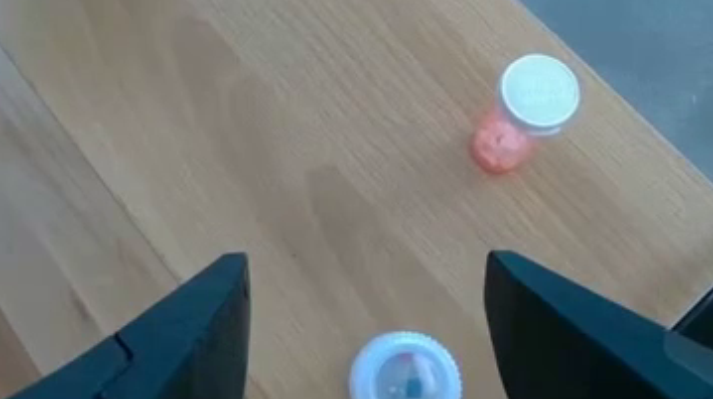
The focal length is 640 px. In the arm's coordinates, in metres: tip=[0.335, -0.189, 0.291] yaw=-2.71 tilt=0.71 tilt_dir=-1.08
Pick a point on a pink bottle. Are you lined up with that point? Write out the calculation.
Pink bottle: at (539, 96)
Where the gripper would land if it went straight down: (362, 346)
Offset right in the image ≈ 0.059 m
Offset up in the image ≈ 0.076 m
Image right, in the arm's axes = (cos(yaw), sin(yaw)) = (cos(-2.71), sin(-2.71)) = (-0.908, -0.418)
Image up, in the arm's axes = (-sin(yaw), cos(yaw)) = (0.418, -0.908)
Move = offset right * image right + offset up * image up = 0.059 * (-0.908, -0.418) + 0.076 * (0.418, -0.908) = (-0.022, -0.094) m
Target = tip + move = (0.335, -0.189) + (-0.022, -0.094) = (0.313, -0.283) m
Length of the move = sqrt((-0.022)^2 + (-0.094)^2) = 0.097 m
Lined up (within 0.02 m)? 0.097 >= 0.02, so no
